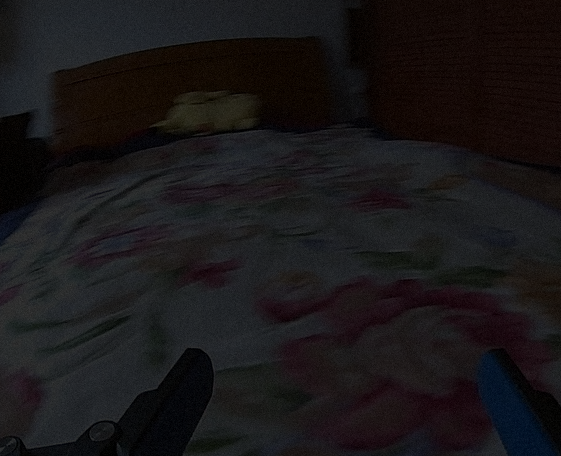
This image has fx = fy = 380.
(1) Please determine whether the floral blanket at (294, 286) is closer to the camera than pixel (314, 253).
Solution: Yes.
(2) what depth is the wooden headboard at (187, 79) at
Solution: 1.70 meters.
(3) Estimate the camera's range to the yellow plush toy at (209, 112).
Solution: 1.57 meters.
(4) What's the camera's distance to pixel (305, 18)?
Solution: 1.84 meters.
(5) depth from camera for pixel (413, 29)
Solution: 1.25 meters.
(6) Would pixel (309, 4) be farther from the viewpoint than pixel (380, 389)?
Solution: Yes.
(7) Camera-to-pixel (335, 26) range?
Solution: 1.89 meters.
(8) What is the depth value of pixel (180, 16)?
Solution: 1.67 meters.
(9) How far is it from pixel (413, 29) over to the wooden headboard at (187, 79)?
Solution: 1.05 meters.
